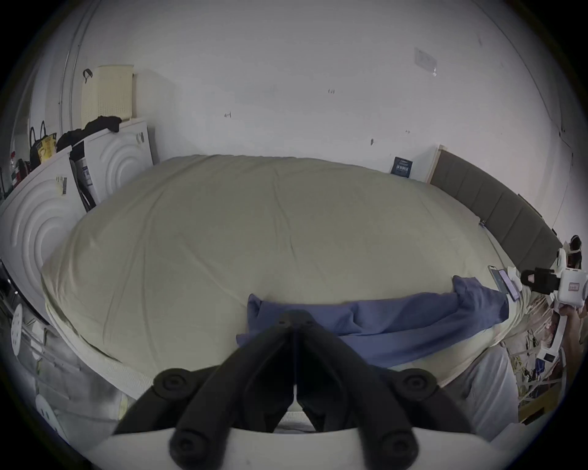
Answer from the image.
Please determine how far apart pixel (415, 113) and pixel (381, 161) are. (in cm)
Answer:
48.6 centimetres
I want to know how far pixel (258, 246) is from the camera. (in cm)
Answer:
38.2 centimetres
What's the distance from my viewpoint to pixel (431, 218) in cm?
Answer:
59.3 centimetres
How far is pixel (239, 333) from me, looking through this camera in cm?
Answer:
23.0 centimetres
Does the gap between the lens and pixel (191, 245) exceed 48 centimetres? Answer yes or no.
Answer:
no
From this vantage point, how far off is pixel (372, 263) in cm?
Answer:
37.3 centimetres
